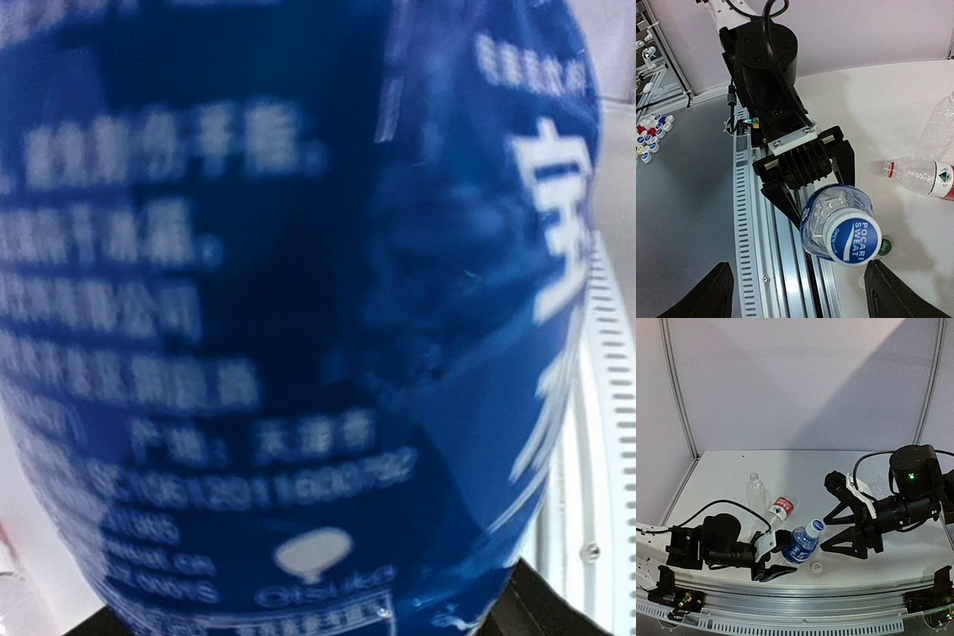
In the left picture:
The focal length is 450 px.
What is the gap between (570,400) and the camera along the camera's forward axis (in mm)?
262

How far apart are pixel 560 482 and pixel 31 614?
12.93 inches

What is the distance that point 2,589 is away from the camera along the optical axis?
0.190 metres

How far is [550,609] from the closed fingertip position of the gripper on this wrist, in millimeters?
50

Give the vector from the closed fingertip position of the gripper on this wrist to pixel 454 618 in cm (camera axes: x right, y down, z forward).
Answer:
(1.2, -1.4, -4.8)

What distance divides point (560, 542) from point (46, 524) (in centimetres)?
33.7

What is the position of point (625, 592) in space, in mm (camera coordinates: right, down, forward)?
(171, 156, 179)

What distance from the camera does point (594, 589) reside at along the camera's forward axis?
186 millimetres

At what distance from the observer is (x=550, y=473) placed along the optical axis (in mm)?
236

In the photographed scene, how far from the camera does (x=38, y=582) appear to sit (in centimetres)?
23.2

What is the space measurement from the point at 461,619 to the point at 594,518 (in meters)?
0.233

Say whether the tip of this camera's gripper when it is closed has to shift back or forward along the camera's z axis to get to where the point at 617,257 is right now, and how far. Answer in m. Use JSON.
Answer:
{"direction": "forward", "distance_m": 0.240}

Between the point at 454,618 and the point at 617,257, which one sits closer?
the point at 454,618

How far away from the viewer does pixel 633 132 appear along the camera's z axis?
46.5 cm

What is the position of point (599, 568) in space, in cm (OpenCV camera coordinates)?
(15.7, 14.2, 19.3)

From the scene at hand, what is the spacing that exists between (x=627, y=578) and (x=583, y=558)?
3.2cm

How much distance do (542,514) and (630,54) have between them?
0.626 metres

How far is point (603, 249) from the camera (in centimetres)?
34.1

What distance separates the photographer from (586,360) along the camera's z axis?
0.278 meters

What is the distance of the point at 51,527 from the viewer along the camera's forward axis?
0.847 feet

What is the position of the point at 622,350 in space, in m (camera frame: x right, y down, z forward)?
(0.222, 0.025, 0.277)
